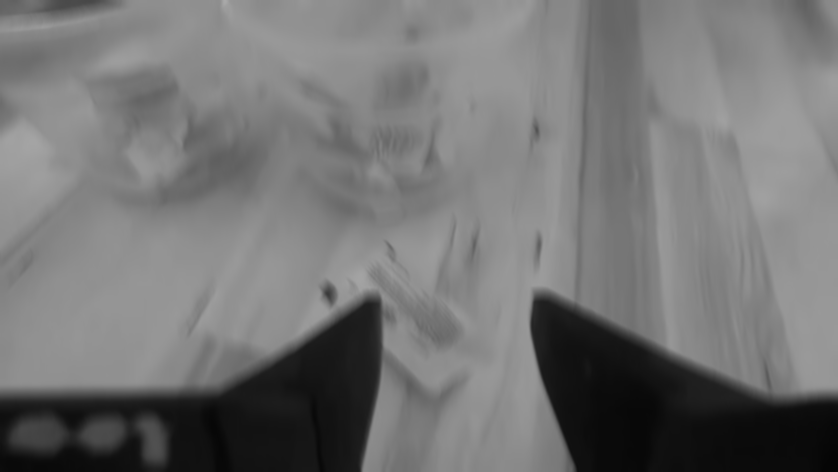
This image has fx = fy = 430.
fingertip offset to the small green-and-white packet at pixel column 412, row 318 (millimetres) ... 14 left, then 26 down, then 42 forward
